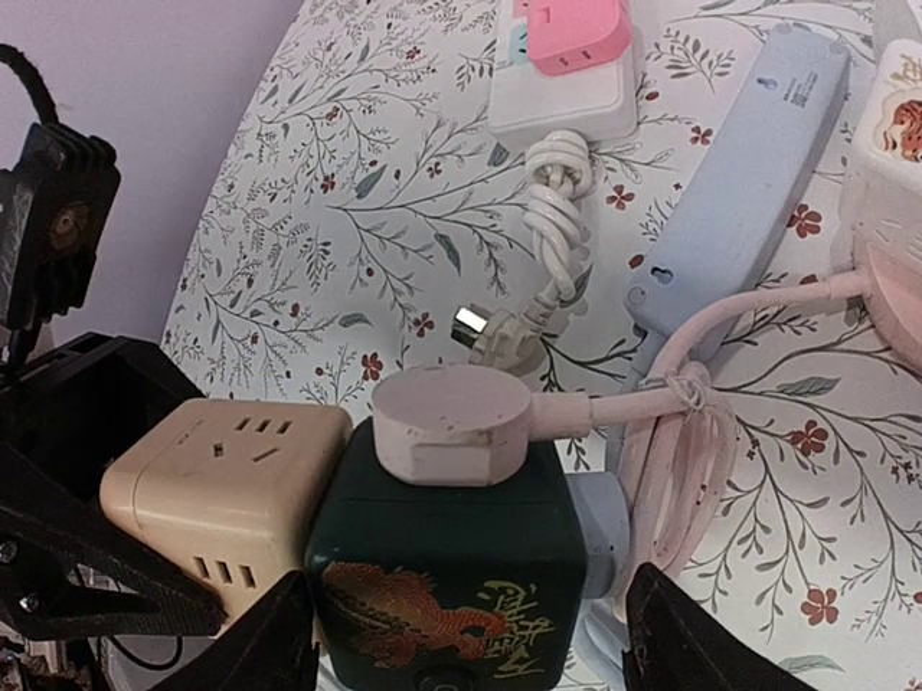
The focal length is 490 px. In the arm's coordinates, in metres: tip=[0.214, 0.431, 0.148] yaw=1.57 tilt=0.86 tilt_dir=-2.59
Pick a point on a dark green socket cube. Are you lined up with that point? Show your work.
Dark green socket cube: pixel (447, 589)
Where the gripper would land if it went straight down: (469, 596)
Offset right in the picture ≈ 0.002 m
Offset up in the picture ≈ 0.004 m
Picture right, in the arm's axes = (cos(yaw), sin(yaw)) = (cos(1.57), sin(1.57)) = (0.001, 1.000)
Picture up, in the arm's axes = (-sin(yaw), cos(yaw)) = (-1.000, 0.001)
Move = offset right · picture right + offset up · picture up = 0.002 · (0.001, 1.000) + 0.004 · (-1.000, 0.001) = (-0.004, 0.002) m
Goal = tip + move = (0.214, 0.431) + (-0.004, 0.002) = (0.210, 0.433) m
Length of the move = √((-0.004)² + 0.002²) = 0.004 m
Lined up (within 0.02 m)? 0.004 < 0.02, so yes
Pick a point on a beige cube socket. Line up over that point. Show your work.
Beige cube socket: pixel (219, 490)
Where the gripper would land if it went straight down: (469, 596)
Offset right in the picture ≈ -0.046 m
Offset up in the picture ≈ 0.022 m
Picture right, in the arm's axes = (cos(yaw), sin(yaw)) = (cos(1.57), sin(1.57)) = (0.001, 1.000)
Picture up, in the arm's axes = (-sin(yaw), cos(yaw)) = (-1.000, 0.001)
Move = offset right · picture right + offset up · picture up = -0.046 · (0.001, 1.000) + 0.022 · (-1.000, 0.001) = (-0.022, -0.046) m
Goal = tip + move = (0.214, 0.431) + (-0.022, -0.046) = (0.192, 0.385) m
Length of the move = √((-0.022)² + (-0.046)²) = 0.051 m
Lined up already (within 0.02 m)? 0.051 ≥ 0.02, so no
